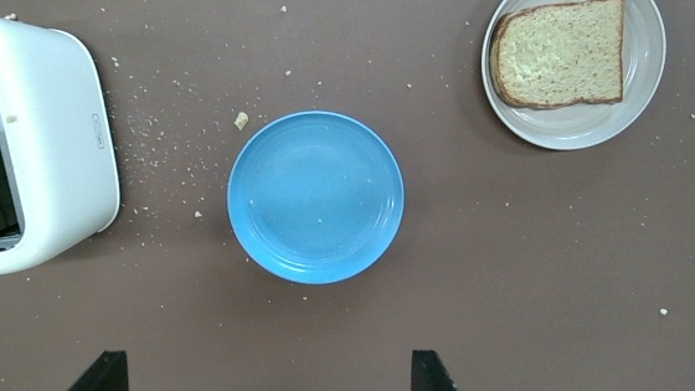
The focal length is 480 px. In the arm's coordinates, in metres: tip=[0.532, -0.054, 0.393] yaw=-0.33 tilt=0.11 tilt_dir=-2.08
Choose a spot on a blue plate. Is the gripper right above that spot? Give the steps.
Blue plate: pixel (315, 183)
Where the gripper would land: (299, 167)
Offset right in the image ≈ 0.018 m
Offset up in the image ≈ -0.019 m
Image right, in the arm's axes = (cos(yaw), sin(yaw)) = (cos(-0.33), sin(-0.33)) = (0.946, -0.324)
Image up, in the arm's axes = (-sin(yaw), cos(yaw)) = (0.324, 0.946)
Move = offset right * image right + offset up * image up = 0.018 * (0.946, -0.324) + (-0.019) * (0.324, 0.946) = (0.011, -0.024) m
Goal = tip + move = (0.532, -0.054) + (0.011, -0.024) = (0.543, -0.078) m
Distance to move = sqrt(0.011^2 + (-0.024)^2) = 0.026 m
Lined up (within 0.02 m)? 0.026 >= 0.02, so no
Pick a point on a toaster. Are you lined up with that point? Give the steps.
Toaster: pixel (13, 86)
Where the gripper would land: (299, 167)
Offset right in the image ≈ -0.227 m
Offset up in the image ≈ 0.096 m
Image right, in the arm's axes = (cos(yaw), sin(yaw)) = (cos(-0.33), sin(-0.33)) = (0.946, -0.324)
Image up, in the arm's axes = (-sin(yaw), cos(yaw)) = (0.324, 0.946)
Move = offset right * image right + offset up * image up = -0.227 * (0.946, -0.324) + 0.096 * (0.324, 0.946) = (-0.184, 0.164) m
Goal = tip + move = (0.532, -0.054) + (-0.184, 0.164) = (0.348, 0.110) m
Distance to move = sqrt((-0.184)^2 + 0.164^2) = 0.246 m
Lined up (within 0.02 m)? 0.246 >= 0.02, so no
